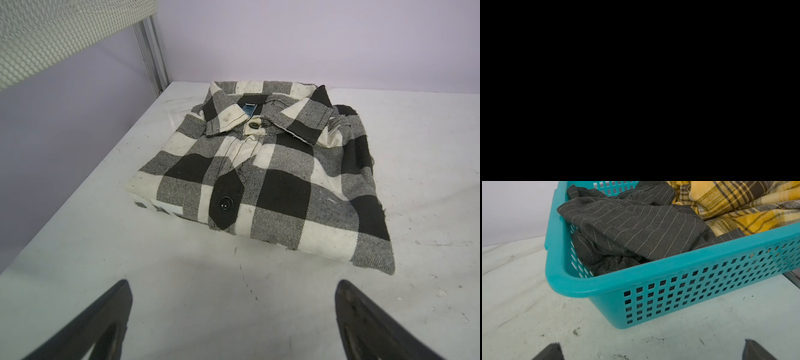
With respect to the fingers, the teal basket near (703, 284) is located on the right.
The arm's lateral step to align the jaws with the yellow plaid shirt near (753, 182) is 0.139 m right.
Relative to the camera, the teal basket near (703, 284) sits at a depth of 0.200 m.
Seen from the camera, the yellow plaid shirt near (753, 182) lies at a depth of 0.248 m.
